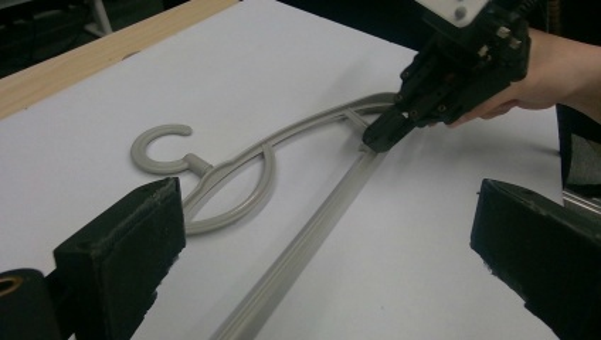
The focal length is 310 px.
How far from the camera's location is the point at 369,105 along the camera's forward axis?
1.127ft

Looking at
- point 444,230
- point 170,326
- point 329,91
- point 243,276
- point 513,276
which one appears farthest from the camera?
point 329,91

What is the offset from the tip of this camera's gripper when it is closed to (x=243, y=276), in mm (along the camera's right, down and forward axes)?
(-50, 69, 104)

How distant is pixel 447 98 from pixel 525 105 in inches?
3.32

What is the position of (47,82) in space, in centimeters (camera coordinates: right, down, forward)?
(-29.6, -10.2, 35.7)

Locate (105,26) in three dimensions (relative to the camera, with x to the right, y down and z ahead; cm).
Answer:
(-104.3, -77.3, 164.1)

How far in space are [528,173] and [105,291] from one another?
0.379 m

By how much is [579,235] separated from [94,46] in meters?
0.520

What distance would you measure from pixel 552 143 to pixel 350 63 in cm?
26.0

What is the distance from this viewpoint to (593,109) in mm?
255

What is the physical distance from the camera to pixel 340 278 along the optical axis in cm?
22.3

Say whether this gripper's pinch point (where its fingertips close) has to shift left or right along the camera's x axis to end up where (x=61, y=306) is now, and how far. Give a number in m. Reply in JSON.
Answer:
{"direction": "left", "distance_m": 0.053}

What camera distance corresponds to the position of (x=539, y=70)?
0.757ft

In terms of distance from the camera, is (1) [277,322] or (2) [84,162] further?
(2) [84,162]

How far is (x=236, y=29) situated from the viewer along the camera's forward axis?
1.464 feet

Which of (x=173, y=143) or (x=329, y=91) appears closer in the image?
(x=173, y=143)

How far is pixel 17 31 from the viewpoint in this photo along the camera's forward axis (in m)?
1.617

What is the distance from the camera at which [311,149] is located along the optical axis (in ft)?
0.999

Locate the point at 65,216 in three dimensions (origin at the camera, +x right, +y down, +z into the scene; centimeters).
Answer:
(-17.7, 3.5, 23.1)

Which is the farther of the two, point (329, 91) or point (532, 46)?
point (329, 91)

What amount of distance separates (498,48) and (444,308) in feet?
0.604

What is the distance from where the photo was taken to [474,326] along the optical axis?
214mm

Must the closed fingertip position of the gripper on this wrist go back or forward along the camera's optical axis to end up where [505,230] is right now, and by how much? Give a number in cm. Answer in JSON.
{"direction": "back", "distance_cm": 3.4}

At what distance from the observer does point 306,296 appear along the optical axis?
0.696 ft

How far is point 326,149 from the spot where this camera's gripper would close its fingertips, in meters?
0.197

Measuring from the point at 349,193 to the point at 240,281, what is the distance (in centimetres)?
11.8

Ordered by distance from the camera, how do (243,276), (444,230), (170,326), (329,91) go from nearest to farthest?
(170,326) < (243,276) < (444,230) < (329,91)
